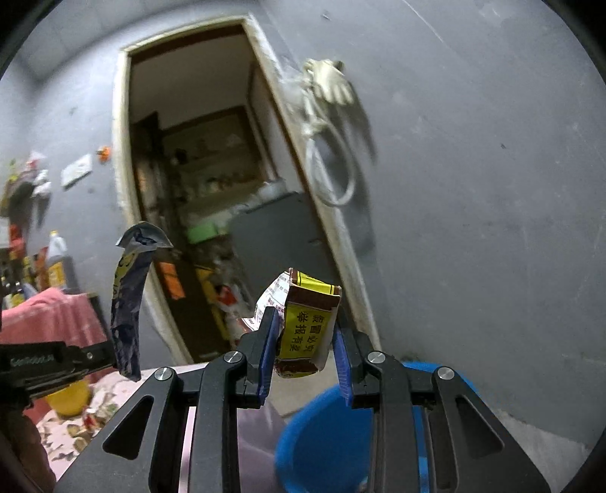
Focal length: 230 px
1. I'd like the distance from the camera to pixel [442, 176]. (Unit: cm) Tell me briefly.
Close to 44.8 cm.
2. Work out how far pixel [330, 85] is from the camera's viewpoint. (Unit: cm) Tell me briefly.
Roughly 55.3 cm from the viewpoint.
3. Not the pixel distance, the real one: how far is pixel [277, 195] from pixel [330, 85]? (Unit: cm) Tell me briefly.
approx 79.7 cm
